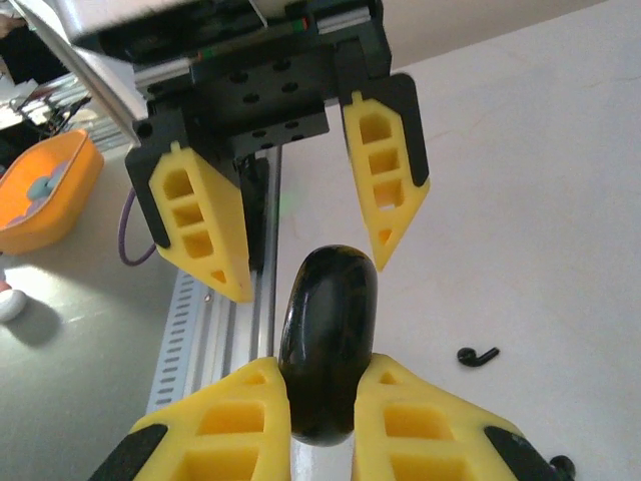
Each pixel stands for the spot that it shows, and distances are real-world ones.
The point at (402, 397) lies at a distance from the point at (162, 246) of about 10.8 centimeters.
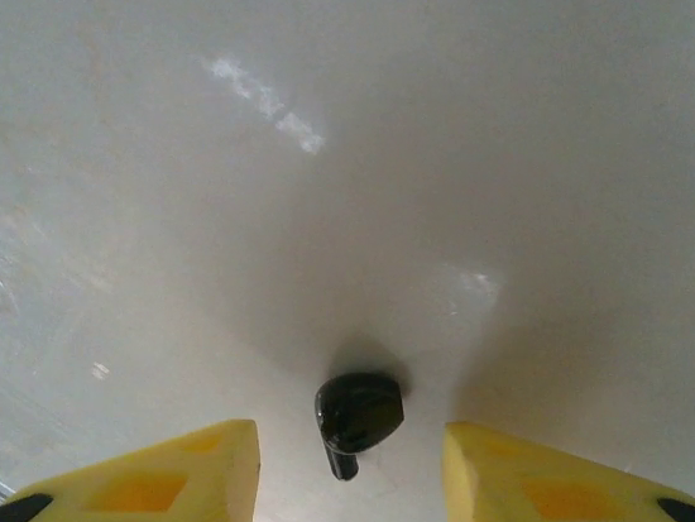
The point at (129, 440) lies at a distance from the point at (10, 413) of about 4.7 centimeters.
